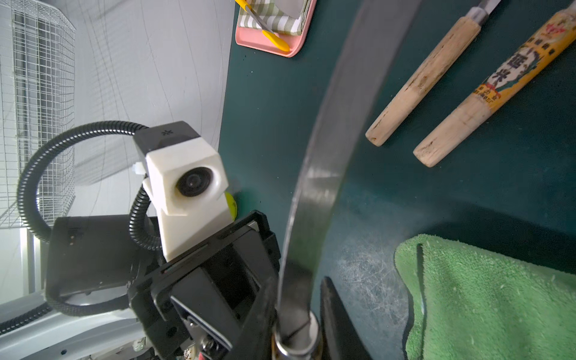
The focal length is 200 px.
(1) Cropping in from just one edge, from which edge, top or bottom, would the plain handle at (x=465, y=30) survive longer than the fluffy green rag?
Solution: bottom
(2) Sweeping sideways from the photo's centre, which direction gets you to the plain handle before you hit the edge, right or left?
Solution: right
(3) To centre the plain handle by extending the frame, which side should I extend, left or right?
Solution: right
